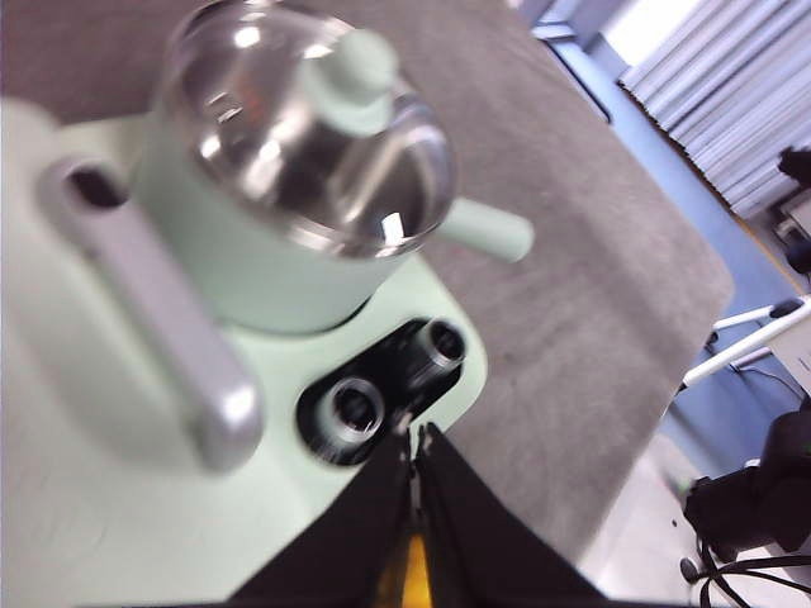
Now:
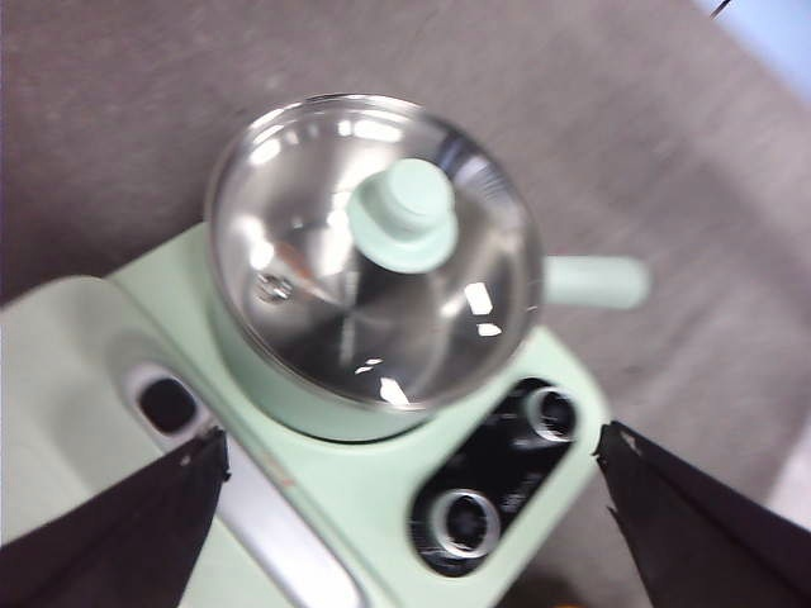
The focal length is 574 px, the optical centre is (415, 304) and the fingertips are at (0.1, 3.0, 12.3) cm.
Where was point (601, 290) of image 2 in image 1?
[496, 232]
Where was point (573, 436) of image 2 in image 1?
[460, 363]
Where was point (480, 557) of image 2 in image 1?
[364, 443]
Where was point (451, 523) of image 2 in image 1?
[340, 407]
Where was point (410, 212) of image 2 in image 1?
[358, 70]
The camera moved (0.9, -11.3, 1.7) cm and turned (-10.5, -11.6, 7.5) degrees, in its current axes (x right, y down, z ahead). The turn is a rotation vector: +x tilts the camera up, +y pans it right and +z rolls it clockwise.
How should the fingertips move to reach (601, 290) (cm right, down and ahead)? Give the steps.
In image 1: (496, 232)
Lens distortion: small
Corrected for the turn = (496, 232) rotated by (10.5, 11.6, -7.5) degrees = (608, 95)
Shift in y = 95 - 290 = -195 px
Pixels from centre = 95 - 304 = -209 px
Depth = (focal length × move down - pixels from centre × move ahead) / shift = (574 × (-11.3) - (-209) × 1.7) / (-195) = (-6486.2 - (-355.3)) / (-195) = -6130.9 / (-195) = 31.4 cm
Right of the camera = (x - centre x) × depth / focal length = (601 - 415) × 31.4 / 574 = 10.2 cm
Down from the camera = (y - centre y) × depth / focal length = (290 - 304) × 31.4 / 574 = -0.8 cm
From the fingertips = (right, down, depth) - fingertips = (10.2, -0.8, 31.4) - (0.1, 3.0, 12.3) = (10.1, -3.8, 19.1) cm
Would the fingertips close on that exact spot? no
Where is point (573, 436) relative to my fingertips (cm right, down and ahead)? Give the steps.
In image 1: (460, 363)
Lens distortion: small
Corrected for the turn = (460, 363) rotated by (10.5, 11.6, -7.5) degrees = (581, 243)
Shift in y = 243 - 436 = -193 px
Pixels from centre = 243 - 304 = -61 px
Depth = (focal length × move down - pixels from centre × move ahead) / shift = (574 × (-11.3) - (-61) × 1.7) / (-193) = (-6486.2 - (-103.7)) / (-193) = -6382.5 / (-193) = 33.1 cm
Right of the camera = (x - centre x) × depth / focal length = (573 - 415) × 33.1 / 574 = 9.1 cm
Down from the camera = (y - centre y) × depth / focal length = (436 - 304) × 33.1 / 574 = 7.6 cm
From the fingertips = (right, down, depth) - fingertips = (9.1, 7.6, 33.1) - (0.1, 3.0, 12.3) = (9.0, 4.6, 20.8) cm
Would the fingertips close on that exact spot? no
